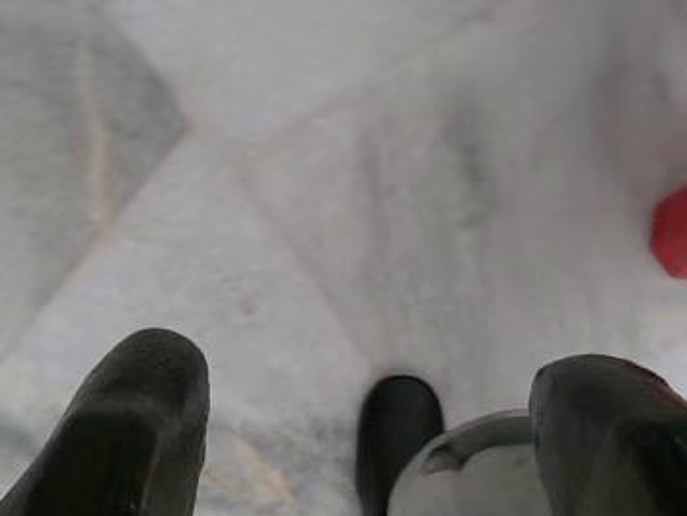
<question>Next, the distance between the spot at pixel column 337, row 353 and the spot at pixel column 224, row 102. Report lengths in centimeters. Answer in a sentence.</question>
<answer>The real-world distance between the spot at pixel column 337, row 353 and the spot at pixel column 224, row 102 is approximately 22.8 cm.</answer>
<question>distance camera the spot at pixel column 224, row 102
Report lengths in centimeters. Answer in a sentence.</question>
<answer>The distance from the camera to the spot at pixel column 224, row 102 is 66.9 cm.</answer>
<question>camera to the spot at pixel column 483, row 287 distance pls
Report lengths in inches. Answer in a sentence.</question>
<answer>Measured from the camera, the spot at pixel column 483, row 287 is 25.7 in away.</answer>
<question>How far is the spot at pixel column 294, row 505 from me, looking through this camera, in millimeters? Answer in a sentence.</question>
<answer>The spot at pixel column 294, row 505 sits 622 mm from the camera.</answer>
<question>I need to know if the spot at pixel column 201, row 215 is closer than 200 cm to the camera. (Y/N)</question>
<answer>Y</answer>
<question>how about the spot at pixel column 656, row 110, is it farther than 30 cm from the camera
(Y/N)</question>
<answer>Y</answer>
